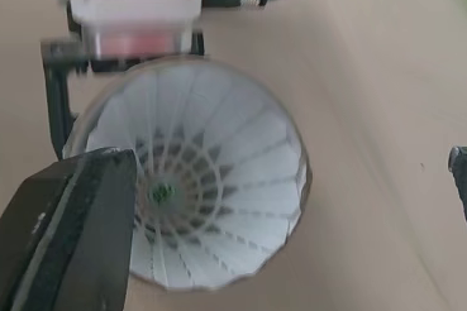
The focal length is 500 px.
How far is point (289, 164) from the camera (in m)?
0.154
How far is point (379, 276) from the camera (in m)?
0.297
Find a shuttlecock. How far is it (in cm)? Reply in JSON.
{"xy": [201, 170], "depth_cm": 16.5}
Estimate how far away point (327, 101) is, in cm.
38.6
